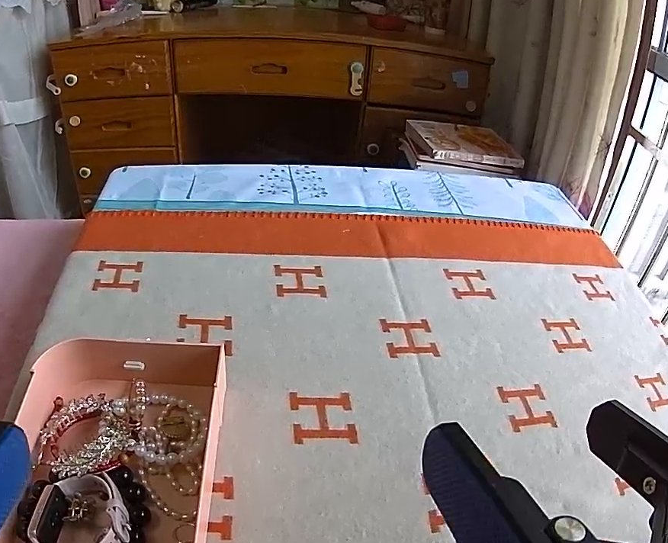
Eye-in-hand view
**Does the camera see point (46, 122) from a shorter distance than point (383, 208)?
Options: Yes | No**
No

**How far does point (386, 340) lie from the point of view of this shot?
Options: 398 mm | 3145 mm | 1579 mm | 792 mm**
398 mm

**I wonder if point (473, 210) is further away from the camera than point (236, 390).
Options: Yes | No**
Yes

**What depth does the camera see point (7, 72) at?
Options: 2086 mm | 960 mm | 4532 mm**
960 mm

**For this image, determine the depth of point (51, 146).
Options: 2493 mm | 1207 mm**
1207 mm

**What's the straight distance from point (46, 122) over to point (386, 340)?
Options: 5339 mm | 1277 mm | 10914 mm | 2611 mm**
1277 mm

**How far apart are point (7, 72) and point (236, 390) in real space, point to point?
Options: 694 mm | 2034 mm | 1188 mm**
1188 mm

